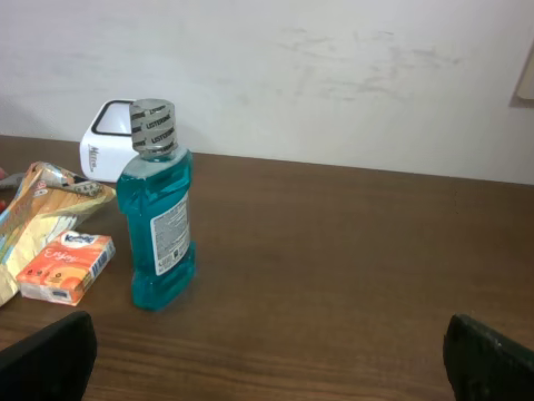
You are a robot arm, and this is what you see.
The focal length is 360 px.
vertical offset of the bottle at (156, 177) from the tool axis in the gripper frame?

down by 2.4 cm

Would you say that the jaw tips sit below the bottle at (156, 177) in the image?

yes

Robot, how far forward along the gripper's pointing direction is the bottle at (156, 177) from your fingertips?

17.3 cm

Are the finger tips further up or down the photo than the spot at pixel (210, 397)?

up

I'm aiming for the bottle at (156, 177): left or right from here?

left

